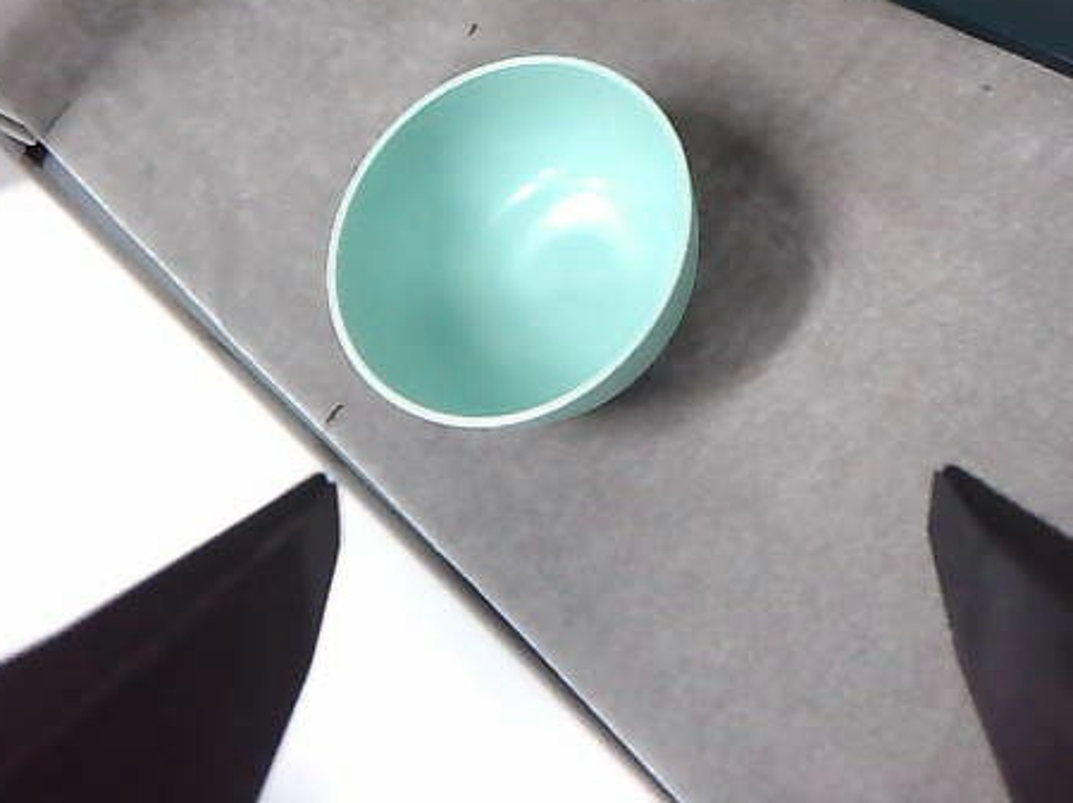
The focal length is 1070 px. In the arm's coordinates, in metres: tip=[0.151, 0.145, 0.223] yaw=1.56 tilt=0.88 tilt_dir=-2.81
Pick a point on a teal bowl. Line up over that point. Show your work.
Teal bowl: pixel (516, 239)
Spot straight below the gripper: (912, 653)
Offset right in the image ~ -0.122 m
Offset up in the image ~ 0.139 m
Image right, in the arm's axes = (cos(yaw), sin(yaw)) = (cos(1.56), sin(1.56)) = (0.011, 1.000)
Image up, in the arm's axes = (-sin(yaw), cos(yaw)) = (-1.000, 0.011)
Move = offset right * image right + offset up * image up = -0.122 * (0.011, 1.000) + 0.139 * (-1.000, 0.011) = (-0.140, -0.120) m
New position = tip + move = (0.151, 0.145) + (-0.140, -0.120) = (0.011, 0.025) m
Length of the move = sqrt((-0.140)**2 + (-0.120)**2) = 0.184 m
Lined up before the move (within 0.02 m)? 0.184 >= 0.02, so no
